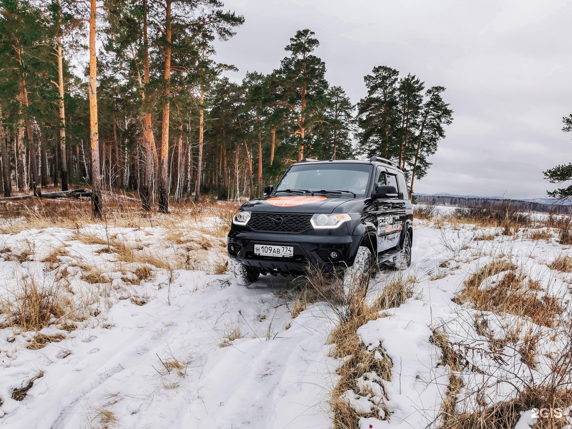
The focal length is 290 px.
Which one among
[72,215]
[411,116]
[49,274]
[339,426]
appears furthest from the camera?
[411,116]

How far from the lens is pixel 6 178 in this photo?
18.4 metres

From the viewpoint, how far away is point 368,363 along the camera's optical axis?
224 centimetres

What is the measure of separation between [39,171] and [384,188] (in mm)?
52524

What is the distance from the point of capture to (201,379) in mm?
2498

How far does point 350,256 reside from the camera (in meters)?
3.52

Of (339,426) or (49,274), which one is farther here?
(49,274)

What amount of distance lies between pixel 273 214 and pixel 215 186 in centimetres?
3810

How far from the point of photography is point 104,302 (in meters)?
3.95

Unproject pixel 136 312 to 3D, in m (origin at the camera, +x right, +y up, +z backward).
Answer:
(-1.99, -1.30, -3.87)

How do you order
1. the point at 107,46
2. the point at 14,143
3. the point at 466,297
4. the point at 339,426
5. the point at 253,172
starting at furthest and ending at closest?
the point at 253,172, the point at 14,143, the point at 107,46, the point at 466,297, the point at 339,426

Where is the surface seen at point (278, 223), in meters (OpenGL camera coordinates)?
(-0.10, -0.12, -3.80)

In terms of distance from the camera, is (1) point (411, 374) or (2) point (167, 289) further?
(2) point (167, 289)

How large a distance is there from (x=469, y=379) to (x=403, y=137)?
84.5ft

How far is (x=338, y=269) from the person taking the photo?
11.4 feet

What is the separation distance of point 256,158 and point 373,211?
1730 inches

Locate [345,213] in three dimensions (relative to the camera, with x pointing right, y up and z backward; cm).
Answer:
(75, 1, -365)

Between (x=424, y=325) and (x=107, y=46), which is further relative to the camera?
(x=107, y=46)

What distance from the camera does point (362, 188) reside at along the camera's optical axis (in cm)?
451

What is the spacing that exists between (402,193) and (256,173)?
4337 cm

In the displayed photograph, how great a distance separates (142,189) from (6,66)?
10009mm

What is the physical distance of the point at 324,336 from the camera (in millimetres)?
2857

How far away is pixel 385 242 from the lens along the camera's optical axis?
4770 mm
